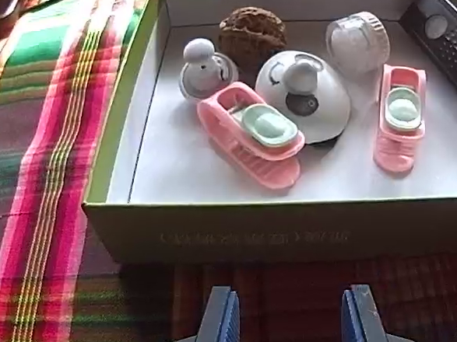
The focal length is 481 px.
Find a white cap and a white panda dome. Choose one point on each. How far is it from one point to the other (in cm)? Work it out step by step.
White cap: at (355, 43), depth ≈ 20.3 cm
White panda dome: at (302, 94), depth ≈ 18.5 cm
Gap in the image plane ≈ 3.5 cm
Depth gap = 20.3 − 18.5 = 1.8 cm
Total distance = √(gap in the image plane² + depth gap²) = √(3.5² + 1.8²) = 3.9 cm
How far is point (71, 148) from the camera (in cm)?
19.7
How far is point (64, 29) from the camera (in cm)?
26.0
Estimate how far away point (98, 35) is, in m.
0.249
